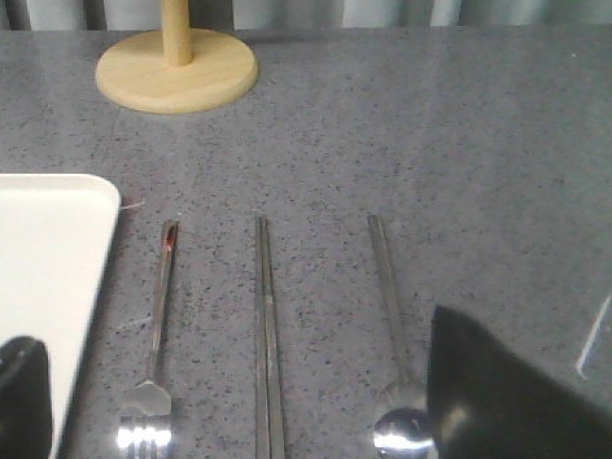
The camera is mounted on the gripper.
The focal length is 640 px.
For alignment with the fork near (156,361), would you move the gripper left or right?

left

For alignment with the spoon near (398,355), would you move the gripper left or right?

right

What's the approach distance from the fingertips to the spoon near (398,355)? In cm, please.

19.4

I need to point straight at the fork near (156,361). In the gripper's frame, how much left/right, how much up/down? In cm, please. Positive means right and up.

-4.4, -12.8

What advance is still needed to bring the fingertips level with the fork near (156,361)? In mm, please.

192

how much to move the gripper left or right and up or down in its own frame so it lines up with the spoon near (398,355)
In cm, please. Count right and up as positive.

8.5, -12.5

